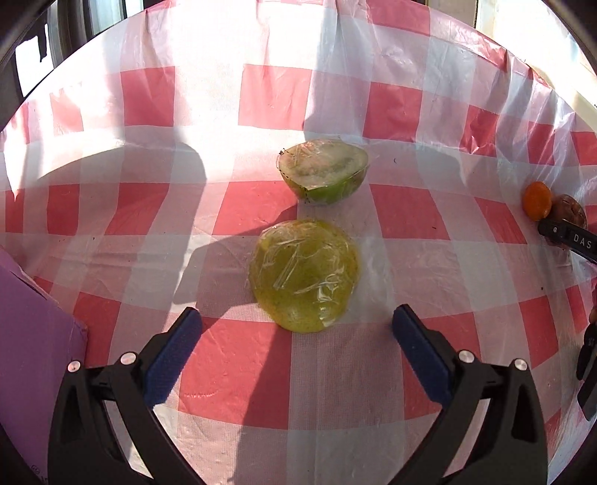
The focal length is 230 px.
point [186, 247] camera distance (inches)	5.6
point [276, 382] depth (from camera) (inches)	3.8
point [200, 154] camera depth (inches)	7.0
point [169, 80] camera distance (inches)	5.0
